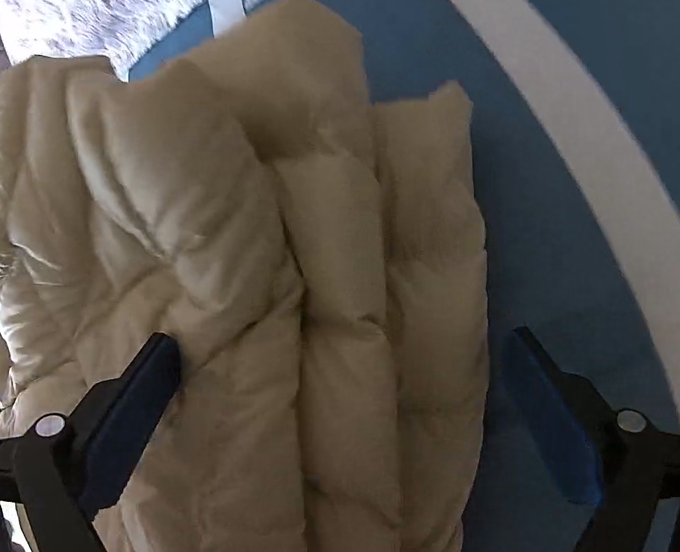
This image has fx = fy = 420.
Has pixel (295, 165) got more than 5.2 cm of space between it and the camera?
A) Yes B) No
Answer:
A
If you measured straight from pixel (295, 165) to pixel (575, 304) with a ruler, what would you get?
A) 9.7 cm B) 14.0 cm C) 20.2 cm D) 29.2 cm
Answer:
A
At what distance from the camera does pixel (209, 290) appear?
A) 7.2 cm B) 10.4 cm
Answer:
B
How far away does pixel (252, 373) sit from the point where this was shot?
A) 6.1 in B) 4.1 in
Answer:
B
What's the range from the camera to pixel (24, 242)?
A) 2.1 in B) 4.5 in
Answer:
B
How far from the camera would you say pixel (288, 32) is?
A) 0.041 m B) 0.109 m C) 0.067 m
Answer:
B
